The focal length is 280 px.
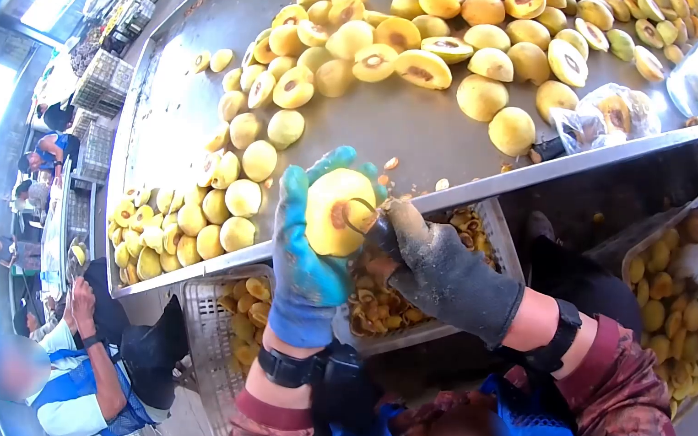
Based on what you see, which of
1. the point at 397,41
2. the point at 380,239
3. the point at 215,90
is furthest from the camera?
the point at 215,90

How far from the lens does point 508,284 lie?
195 millimetres

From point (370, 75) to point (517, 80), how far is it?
0.679 feet

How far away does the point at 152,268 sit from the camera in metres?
0.491

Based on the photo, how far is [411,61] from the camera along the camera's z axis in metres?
0.314

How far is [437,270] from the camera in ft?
0.652

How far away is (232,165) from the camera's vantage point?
0.436 m

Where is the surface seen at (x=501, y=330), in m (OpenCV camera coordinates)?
(0.113, 0.083, 0.176)

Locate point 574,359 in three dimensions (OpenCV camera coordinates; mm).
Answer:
(181, 114, 152)

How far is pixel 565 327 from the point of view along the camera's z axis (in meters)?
0.161

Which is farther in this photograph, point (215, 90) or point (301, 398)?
point (215, 90)

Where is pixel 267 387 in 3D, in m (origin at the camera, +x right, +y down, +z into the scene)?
(-0.083, 0.163, 0.230)

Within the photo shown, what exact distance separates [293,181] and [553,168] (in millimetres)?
264

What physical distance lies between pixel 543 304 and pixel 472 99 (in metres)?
0.255

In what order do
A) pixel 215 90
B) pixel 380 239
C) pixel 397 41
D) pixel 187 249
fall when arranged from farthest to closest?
pixel 215 90, pixel 187 249, pixel 397 41, pixel 380 239

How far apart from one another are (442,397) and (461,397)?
0.023 metres

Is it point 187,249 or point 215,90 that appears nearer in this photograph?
point 187,249

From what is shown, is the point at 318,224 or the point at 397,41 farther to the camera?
the point at 397,41

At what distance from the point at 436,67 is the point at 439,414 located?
41.6 centimetres

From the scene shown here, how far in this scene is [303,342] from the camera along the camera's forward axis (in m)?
0.227

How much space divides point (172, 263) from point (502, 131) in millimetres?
607

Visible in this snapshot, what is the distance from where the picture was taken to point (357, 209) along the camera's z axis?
24.7 cm

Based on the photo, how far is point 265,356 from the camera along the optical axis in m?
0.237
